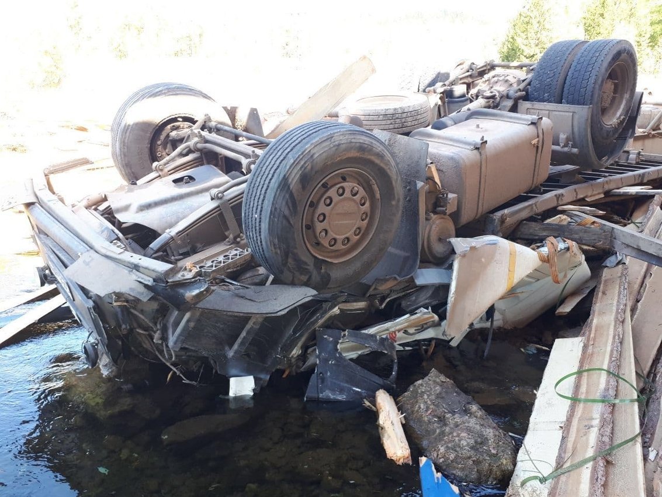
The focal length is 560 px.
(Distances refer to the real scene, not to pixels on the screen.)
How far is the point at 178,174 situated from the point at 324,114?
2035 millimetres

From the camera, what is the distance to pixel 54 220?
3594 millimetres

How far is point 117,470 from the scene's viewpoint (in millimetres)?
2955

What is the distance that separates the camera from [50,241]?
11.8ft

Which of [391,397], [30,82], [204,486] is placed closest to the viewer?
[204,486]

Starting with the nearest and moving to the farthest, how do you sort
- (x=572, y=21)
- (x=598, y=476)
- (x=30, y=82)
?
1. (x=598, y=476)
2. (x=30, y=82)
3. (x=572, y=21)

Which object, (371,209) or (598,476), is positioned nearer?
(598,476)

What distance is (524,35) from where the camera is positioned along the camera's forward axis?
59.8ft

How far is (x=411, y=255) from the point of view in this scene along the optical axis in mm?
3717

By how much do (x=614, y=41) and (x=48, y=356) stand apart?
529 centimetres

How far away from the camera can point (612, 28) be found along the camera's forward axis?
18266 mm

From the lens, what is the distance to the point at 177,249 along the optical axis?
343 cm

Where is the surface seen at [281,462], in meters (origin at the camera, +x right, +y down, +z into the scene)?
(-0.27, 1.15, 3.01)

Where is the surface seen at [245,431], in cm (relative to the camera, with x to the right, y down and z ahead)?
(-50, 106, 324)

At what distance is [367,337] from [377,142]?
3.87ft

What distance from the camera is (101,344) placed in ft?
10.2

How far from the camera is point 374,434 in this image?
10.5 ft

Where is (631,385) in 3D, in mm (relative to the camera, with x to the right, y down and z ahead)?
(1614, 732, 2984)

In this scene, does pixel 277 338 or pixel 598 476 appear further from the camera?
pixel 277 338

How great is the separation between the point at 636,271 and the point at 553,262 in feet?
3.19

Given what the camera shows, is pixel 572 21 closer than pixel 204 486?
No

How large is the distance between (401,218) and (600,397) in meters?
1.58

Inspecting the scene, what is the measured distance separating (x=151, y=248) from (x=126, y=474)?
125cm
